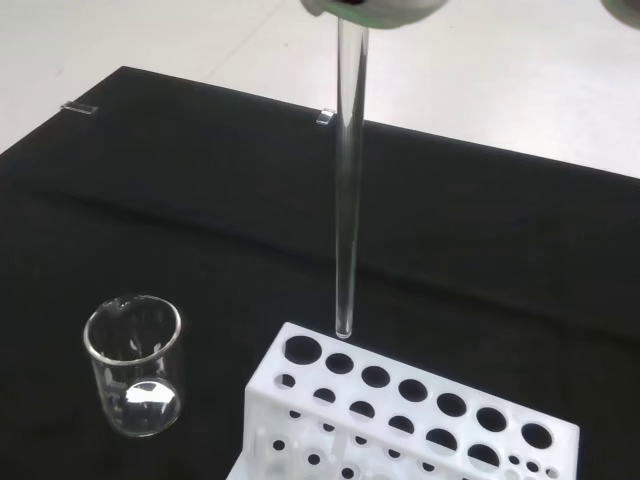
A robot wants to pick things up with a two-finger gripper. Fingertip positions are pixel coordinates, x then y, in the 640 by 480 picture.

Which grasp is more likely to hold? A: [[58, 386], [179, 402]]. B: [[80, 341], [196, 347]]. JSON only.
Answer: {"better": "B", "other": "slips"}

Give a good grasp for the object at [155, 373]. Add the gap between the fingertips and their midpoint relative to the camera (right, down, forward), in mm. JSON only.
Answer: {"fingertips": [[72, 362], [195, 338]], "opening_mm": 90, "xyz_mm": [-144, 84, 471]}

